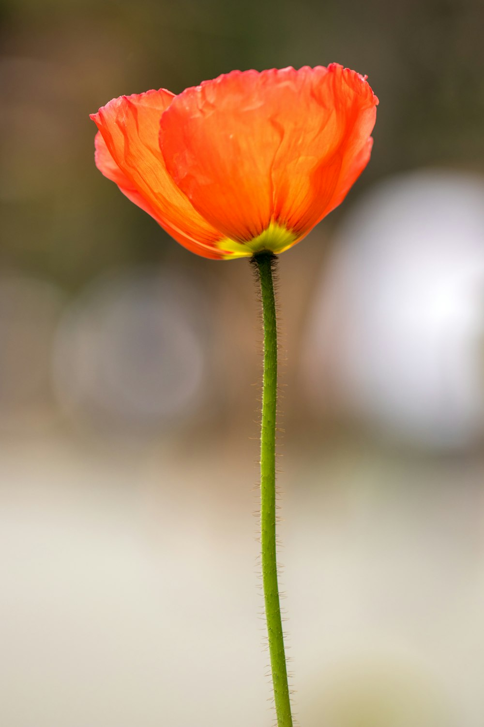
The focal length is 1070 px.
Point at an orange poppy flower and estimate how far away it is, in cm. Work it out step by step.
Pixel: (241, 155)
Endpoints: (104, 172), (369, 137)
Apparent span = sqrt((369 - 104)**2 + (172 - 137)**2) = 267 px
True span ~ 6.5 cm
Distance = focal length * true span / apparent span = 1070 * 6.5 / 267 = 26.0 cm
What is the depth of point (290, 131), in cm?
25.3
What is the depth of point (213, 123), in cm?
25.2
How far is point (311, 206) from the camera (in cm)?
26.7
